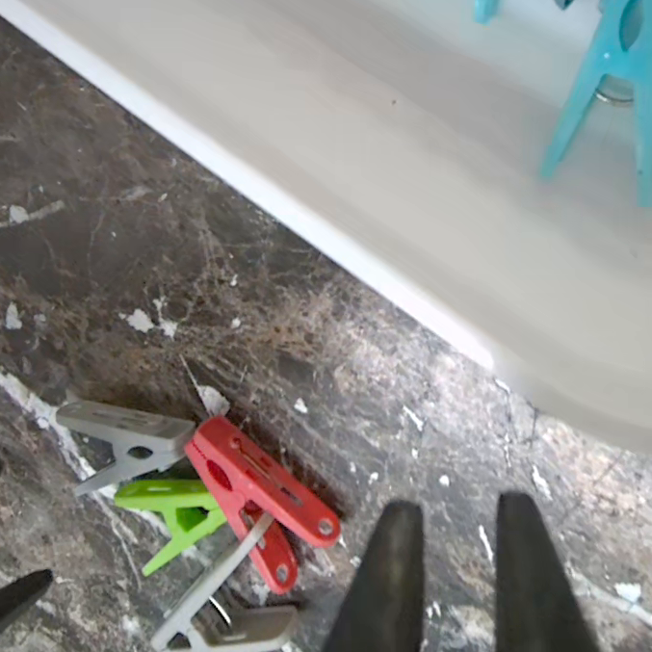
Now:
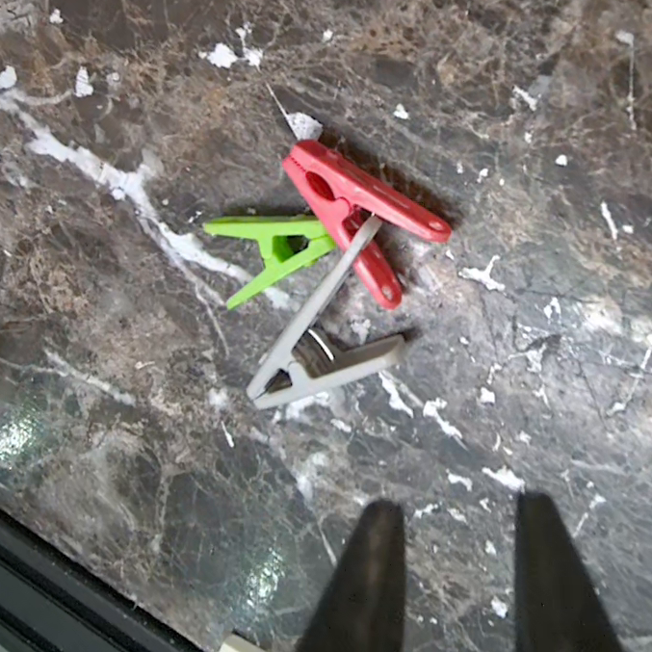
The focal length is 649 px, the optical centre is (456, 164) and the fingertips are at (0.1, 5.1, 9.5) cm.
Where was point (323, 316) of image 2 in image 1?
[225, 584]
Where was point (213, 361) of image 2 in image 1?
[126, 591]
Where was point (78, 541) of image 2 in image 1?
out of view
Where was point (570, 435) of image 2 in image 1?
out of view
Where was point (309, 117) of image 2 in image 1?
[218, 392]
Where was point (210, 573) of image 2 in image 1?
out of view
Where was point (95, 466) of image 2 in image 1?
out of view
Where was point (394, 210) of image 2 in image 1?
[285, 511]
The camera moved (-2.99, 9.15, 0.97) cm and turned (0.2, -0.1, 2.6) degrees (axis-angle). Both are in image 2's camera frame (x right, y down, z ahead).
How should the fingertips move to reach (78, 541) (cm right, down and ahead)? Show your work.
Same point in image 1: out of view, so can't triangulate
Depth ≈ 27.6 cm
Right of the camera ≈ -16.2 cm
Down from the camera ≈ 15.0 cm
From the fingertips = (right, down, depth) − fingertips = (-16.2, 15.0, 27.6) − (0.1, 5.1, 9.5) = (-16.3, 9.9, 18.1) cm
Would closing now pinch that exact spot? no
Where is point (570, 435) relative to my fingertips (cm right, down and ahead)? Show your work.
Same point in image 1: out of view, so can't triangulate
Depth ≈ 19.8 cm
Right of the camera ≈ 3.5 cm
Down from the camera ≈ 7.7 cm
From the fingertips = (right, down, depth) − fingertips = (3.5, 7.7, 19.8) − (0.1, 5.1, 9.5) = (3.4, 2.6, 10.3) cm
Would closing now pinch that exact spot? no
